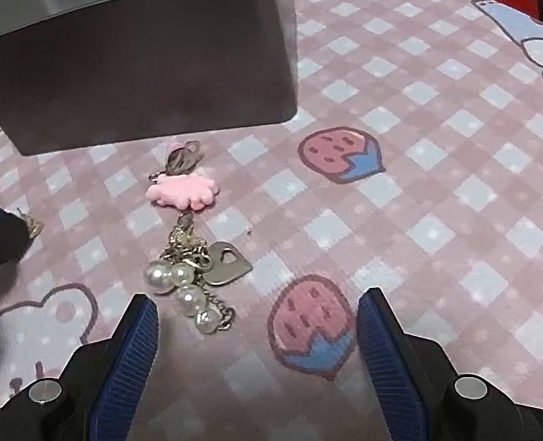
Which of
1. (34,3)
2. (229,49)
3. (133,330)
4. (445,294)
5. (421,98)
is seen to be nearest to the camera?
(133,330)

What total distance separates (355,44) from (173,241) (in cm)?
12.8

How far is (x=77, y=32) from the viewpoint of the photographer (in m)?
0.141

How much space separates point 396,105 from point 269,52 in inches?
2.30

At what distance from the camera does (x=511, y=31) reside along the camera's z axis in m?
0.191

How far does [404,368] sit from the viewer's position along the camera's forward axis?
0.086 m

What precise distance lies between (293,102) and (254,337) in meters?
0.095

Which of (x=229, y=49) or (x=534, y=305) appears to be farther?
(x=229, y=49)

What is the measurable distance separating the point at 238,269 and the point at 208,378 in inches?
1.45

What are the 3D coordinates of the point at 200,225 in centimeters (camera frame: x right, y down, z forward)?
(-2.5, 0.2, 15.8)

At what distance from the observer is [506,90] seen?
169 mm

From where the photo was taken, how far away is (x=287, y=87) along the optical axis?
167 mm

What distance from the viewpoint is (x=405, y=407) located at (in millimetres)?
82

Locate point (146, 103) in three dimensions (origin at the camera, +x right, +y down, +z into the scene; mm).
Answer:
(-51, -48, 172)

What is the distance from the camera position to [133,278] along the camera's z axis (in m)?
0.150

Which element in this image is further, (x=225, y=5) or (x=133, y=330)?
(x=225, y=5)

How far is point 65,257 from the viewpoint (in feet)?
0.524

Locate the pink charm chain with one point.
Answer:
(188, 248)
